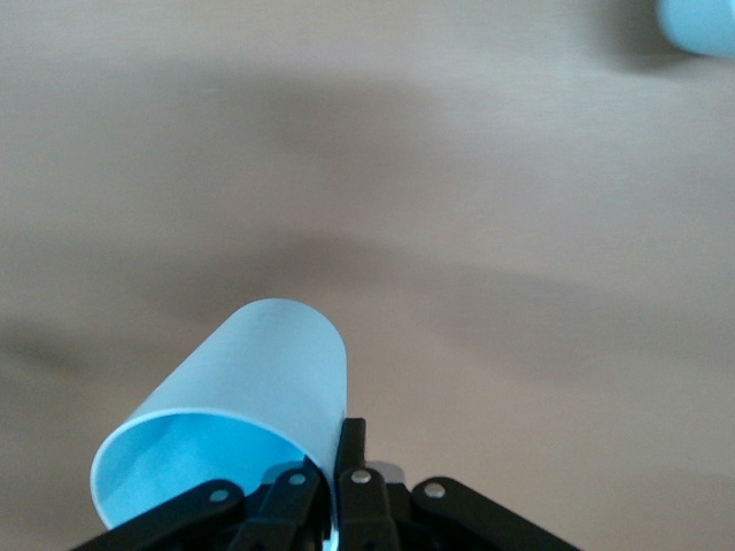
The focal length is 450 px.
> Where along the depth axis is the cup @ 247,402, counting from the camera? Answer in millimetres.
Around 122 mm.
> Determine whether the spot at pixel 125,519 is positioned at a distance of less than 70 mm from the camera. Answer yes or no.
No.
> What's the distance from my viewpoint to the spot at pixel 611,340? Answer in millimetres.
Around 312 mm.
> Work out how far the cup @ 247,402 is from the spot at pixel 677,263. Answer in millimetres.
Around 288 mm.
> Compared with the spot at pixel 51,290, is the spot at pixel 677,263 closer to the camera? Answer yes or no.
Yes.
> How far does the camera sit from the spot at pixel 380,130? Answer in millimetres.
Around 278 mm.
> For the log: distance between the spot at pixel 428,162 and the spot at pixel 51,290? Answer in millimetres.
Around 318 mm.
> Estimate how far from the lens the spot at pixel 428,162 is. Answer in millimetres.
Around 282 mm.
